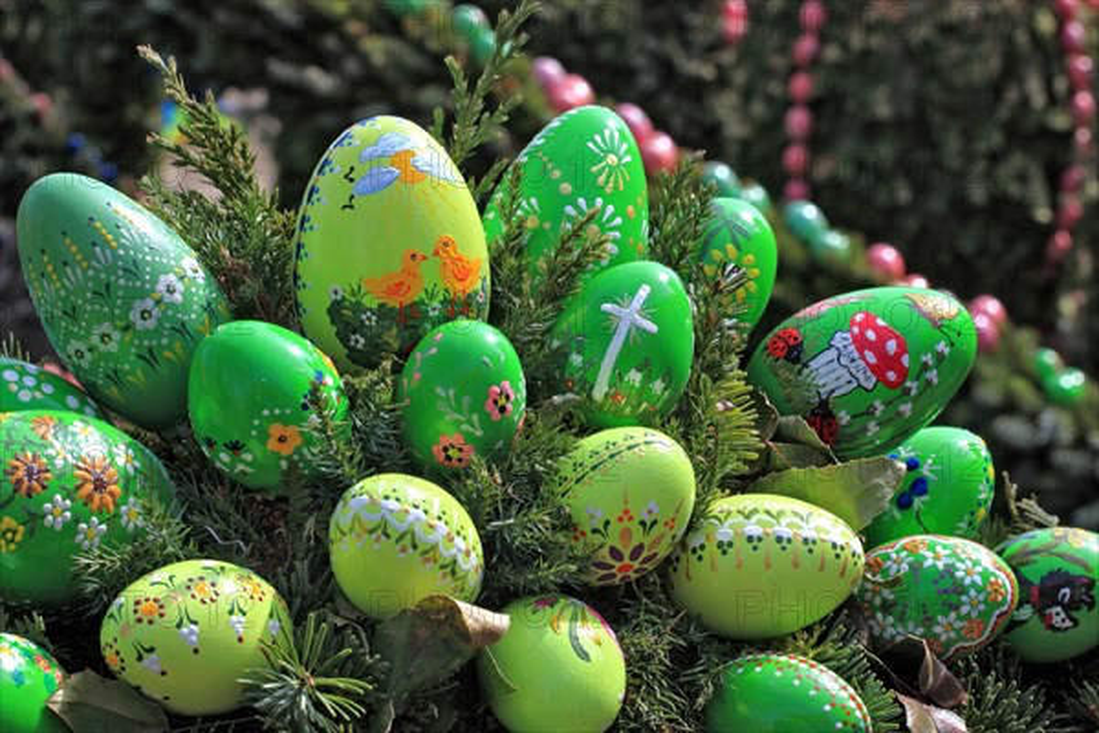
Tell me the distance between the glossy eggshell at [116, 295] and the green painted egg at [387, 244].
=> 85mm
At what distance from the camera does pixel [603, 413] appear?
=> 648mm
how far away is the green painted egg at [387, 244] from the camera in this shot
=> 639mm
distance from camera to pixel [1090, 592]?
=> 703mm
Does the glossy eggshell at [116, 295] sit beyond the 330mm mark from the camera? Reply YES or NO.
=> YES
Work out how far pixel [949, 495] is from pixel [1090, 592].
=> 58mm
